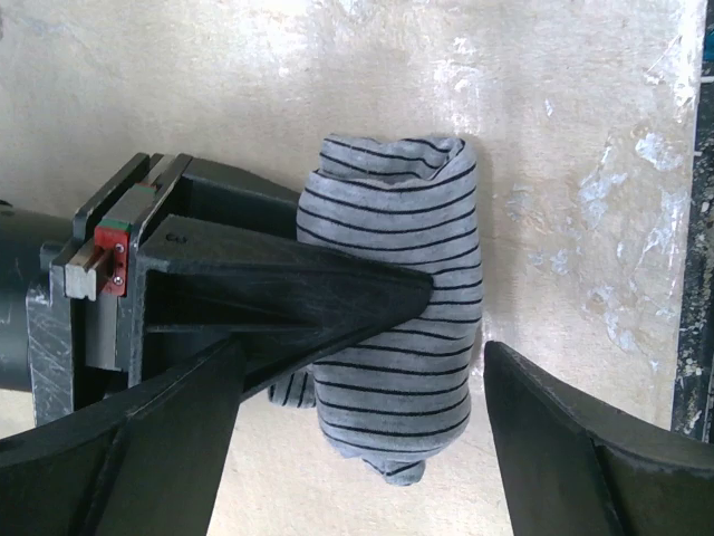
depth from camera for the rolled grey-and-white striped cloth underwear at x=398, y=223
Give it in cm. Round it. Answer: 14
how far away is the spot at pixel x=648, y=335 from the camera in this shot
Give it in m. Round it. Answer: 0.16
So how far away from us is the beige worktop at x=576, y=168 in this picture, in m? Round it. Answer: 0.15
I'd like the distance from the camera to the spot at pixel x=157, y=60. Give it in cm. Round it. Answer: 19
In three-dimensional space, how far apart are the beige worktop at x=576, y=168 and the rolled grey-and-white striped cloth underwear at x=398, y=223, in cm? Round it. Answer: 6
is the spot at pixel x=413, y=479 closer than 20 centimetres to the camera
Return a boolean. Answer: true
